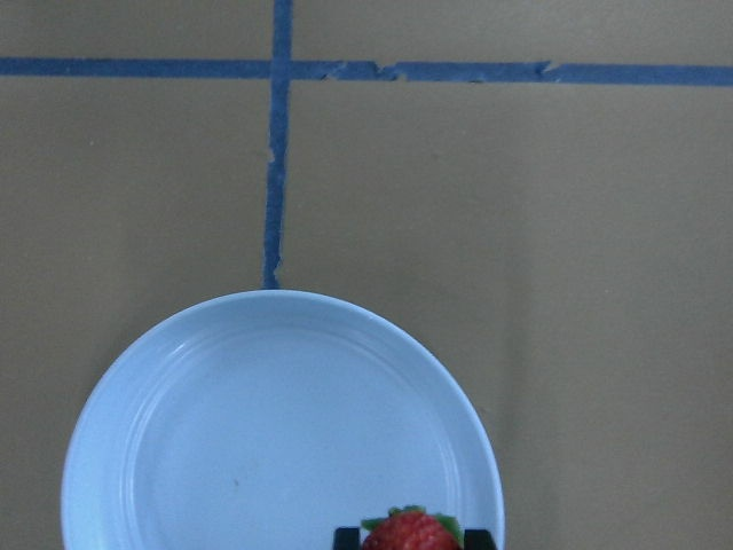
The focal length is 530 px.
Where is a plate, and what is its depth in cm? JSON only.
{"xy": [229, 437], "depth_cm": 26.4}
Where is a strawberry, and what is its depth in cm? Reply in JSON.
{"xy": [410, 534], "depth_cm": 14.7}
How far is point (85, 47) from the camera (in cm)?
27.7
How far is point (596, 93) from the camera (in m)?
0.26
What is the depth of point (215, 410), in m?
0.26
